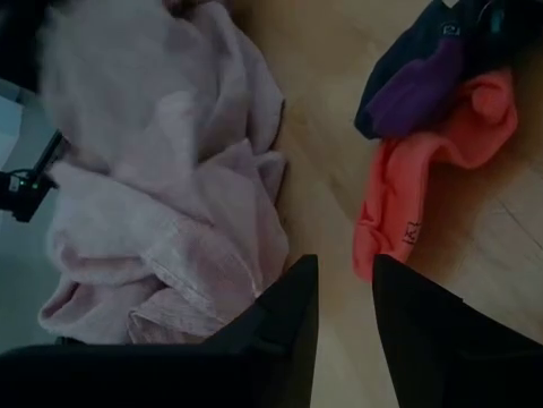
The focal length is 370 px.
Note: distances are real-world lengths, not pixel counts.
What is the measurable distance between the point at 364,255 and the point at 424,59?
9.5 centimetres

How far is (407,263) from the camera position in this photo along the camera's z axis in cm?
18.3

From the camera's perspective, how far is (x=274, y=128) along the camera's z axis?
28.9 cm

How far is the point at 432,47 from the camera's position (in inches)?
5.85

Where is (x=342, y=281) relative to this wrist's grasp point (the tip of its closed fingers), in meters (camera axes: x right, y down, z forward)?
(0.019, 0.026, 0.101)

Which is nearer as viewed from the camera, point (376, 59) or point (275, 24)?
point (376, 59)

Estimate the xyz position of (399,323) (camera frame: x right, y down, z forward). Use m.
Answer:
(0.028, 0.026, 0.078)

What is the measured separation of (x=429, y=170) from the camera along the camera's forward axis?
18.9 cm

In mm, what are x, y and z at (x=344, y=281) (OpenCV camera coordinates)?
(42, 45, 207)

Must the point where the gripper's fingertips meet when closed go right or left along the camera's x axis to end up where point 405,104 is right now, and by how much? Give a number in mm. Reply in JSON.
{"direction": "right", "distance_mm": 38}

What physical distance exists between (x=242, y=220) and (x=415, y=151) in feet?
0.390

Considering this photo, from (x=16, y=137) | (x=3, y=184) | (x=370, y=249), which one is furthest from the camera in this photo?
(x=16, y=137)

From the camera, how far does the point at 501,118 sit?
0.493ft

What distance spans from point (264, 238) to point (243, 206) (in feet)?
0.082

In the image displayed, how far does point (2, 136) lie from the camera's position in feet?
12.929

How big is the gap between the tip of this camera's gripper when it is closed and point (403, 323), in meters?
0.033

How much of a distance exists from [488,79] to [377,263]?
112mm

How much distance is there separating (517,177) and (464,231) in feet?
0.113

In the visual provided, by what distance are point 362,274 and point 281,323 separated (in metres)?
0.128

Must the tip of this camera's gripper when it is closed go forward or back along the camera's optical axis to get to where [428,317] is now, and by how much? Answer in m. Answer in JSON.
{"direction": "back", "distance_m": 0.042}

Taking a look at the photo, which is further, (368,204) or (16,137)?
(16,137)

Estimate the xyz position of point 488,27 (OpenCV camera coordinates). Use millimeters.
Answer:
(94, -76, 149)

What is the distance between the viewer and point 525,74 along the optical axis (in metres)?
0.167

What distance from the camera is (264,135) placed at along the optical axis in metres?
0.287

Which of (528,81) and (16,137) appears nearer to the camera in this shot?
(528,81)

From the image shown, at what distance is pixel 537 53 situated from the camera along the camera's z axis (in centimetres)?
16.5

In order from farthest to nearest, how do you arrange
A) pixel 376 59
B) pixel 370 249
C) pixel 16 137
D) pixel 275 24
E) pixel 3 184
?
pixel 16 137, pixel 3 184, pixel 275 24, pixel 376 59, pixel 370 249
